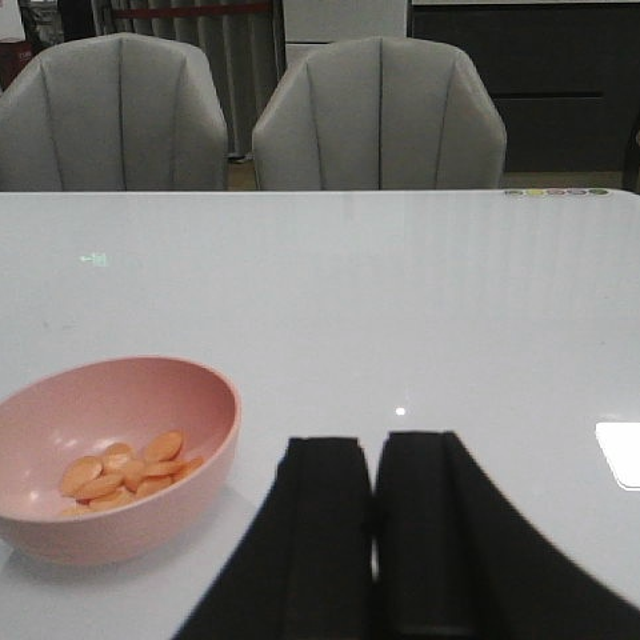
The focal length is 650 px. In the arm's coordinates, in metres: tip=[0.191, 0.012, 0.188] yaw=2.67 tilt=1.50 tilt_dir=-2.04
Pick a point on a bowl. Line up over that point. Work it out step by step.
Bowl: at (12, 459)
Going straight down, the gripper lands at: (379, 561)
Offset right in the picture ≈ -0.183 m
Offset up in the picture ≈ 0.173 m
Picture right, in the arm's axes = (cos(yaw), sin(yaw)) = (cos(2.67), sin(2.67)) = (-0.891, 0.454)
Picture up, in the arm's axes = (-sin(yaw), cos(yaw)) = (-0.454, -0.891)
Move = offset right × picture right + offset up × picture up = -0.183 × (-0.891, 0.454) + 0.173 × (-0.454, -0.891) = (0.085, -0.237) m
Goal = tip + move = (0.191, 0.012) + (0.085, -0.237) = (0.276, -0.225) m
Length of the move = √(0.085² + (-0.237)²) = 0.252 m
Lined up already (within 0.02 m)? 0.252 ≥ 0.02, so no
